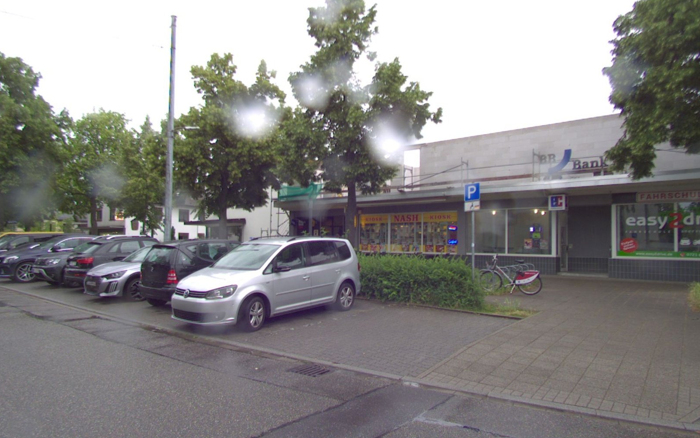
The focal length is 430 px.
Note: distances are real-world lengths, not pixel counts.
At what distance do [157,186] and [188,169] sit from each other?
1090 centimetres

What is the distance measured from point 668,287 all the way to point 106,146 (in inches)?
1431

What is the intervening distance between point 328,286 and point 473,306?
3424mm

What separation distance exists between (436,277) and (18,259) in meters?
14.9

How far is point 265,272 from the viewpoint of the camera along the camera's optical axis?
7.80 m

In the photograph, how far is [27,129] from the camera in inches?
1039

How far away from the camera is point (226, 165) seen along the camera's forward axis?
2346cm

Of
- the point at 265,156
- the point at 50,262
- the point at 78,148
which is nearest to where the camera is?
the point at 50,262

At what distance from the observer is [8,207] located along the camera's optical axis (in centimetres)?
2797

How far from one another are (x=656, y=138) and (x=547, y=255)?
29.9ft

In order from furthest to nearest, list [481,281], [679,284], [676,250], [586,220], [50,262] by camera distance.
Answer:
1. [586,220]
2. [676,250]
3. [679,284]
4. [50,262]
5. [481,281]

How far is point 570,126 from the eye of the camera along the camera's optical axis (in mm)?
18357

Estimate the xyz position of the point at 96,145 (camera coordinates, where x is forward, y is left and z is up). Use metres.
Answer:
(32.83, 19.61, 5.48)

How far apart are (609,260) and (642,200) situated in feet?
10.0

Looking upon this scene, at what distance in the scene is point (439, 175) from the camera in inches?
857

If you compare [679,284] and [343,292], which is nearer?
[343,292]

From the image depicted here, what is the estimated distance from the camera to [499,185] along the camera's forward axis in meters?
18.8

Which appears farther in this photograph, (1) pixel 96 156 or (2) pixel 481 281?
(1) pixel 96 156

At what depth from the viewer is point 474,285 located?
33.1ft

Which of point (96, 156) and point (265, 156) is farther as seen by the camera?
point (96, 156)

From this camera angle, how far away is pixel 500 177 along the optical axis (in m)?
19.7

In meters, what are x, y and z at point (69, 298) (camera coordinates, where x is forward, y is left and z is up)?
(11.74, 7.84, -2.15)

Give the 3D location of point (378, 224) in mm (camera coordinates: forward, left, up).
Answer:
(24387, -1580, -288)
